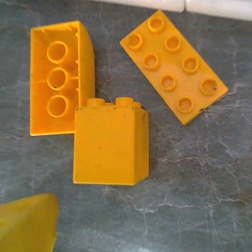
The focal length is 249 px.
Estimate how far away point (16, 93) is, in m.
0.170
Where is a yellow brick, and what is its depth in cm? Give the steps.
Position in the image: (108, 147)
Edges: (111, 103), (111, 184)
Size in the image = 184 - 103 = 81 px
Actual size ≈ 4.0 cm
Depth = focal length · actual size / size in the image = 249 · 4.0 / 81 = 12.3 cm
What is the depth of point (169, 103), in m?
0.140
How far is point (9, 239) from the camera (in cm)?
6.4
